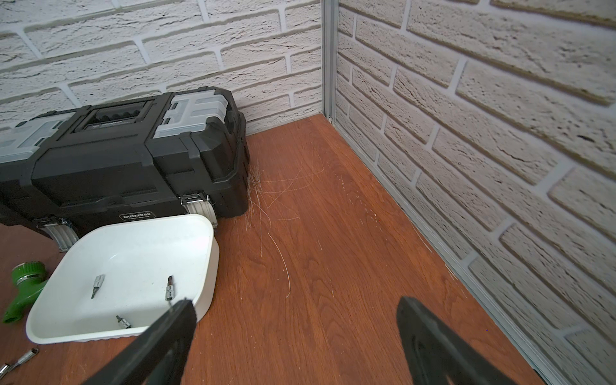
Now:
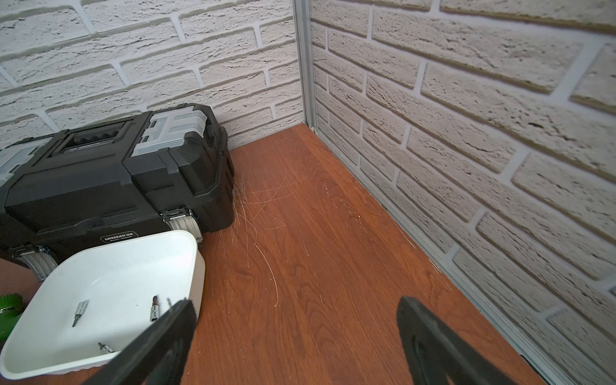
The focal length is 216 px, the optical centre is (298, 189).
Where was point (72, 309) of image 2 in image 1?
[90, 282]
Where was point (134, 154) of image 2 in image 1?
[156, 136]
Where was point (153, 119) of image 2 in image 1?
[174, 101]
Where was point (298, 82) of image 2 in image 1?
[320, 70]
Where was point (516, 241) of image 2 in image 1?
[543, 256]
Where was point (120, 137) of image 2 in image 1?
[141, 117]
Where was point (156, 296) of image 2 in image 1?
[171, 277]
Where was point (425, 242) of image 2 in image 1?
[440, 246]
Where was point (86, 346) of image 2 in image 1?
[105, 318]
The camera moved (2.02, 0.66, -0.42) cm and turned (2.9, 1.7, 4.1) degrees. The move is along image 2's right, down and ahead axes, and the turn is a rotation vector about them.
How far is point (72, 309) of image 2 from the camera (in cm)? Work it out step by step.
Same point in image 1: (90, 282)
Lens distortion: small, but non-square pixels can throw off triangulation
Depth by eye ≈ 35.5 cm
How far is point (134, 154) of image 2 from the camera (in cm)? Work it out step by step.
Same point in image 1: (156, 136)
Lens distortion: small
With the camera's turn undone = (156, 136) rotated by (-2.9, -1.7, -4.1) degrees = (145, 157)
Shift in x = 145 - 134 = 11 px
Pixels from centre = 145 - 298 = -153 px
Depth = (focal length · move right - pixels from centre · move ahead) / shift = (216 · 2.02 - (-153) · (-0.42)) / 11 = (436.32 - 64.26) / 11 = 372.06 / 11 = 33.8 cm
